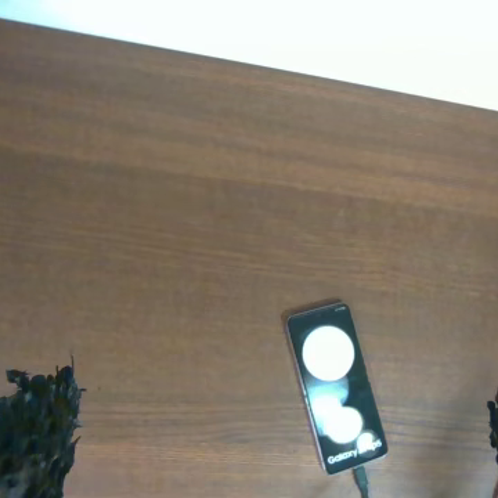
Q: need to line the fingers up with the phone at <338, 393>, which way, left or right?
A: Right.
Q: Camera-to-phone at <338, 393> range in cm? No need to be exact.
A: Roughly 47 cm.
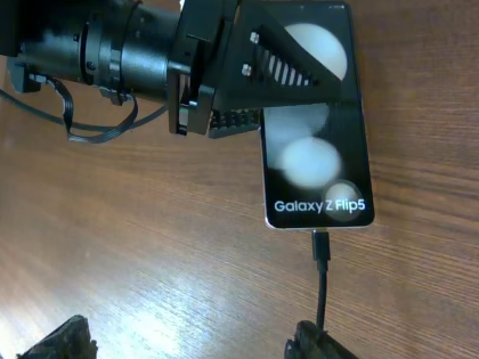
Q: need to line the fingers up with the phone at <317, 182>, which way, left or right?
A: Right.
Q: Camera-to-phone at <317, 182> range in cm? No need to be exact.
A: Roughly 23 cm.
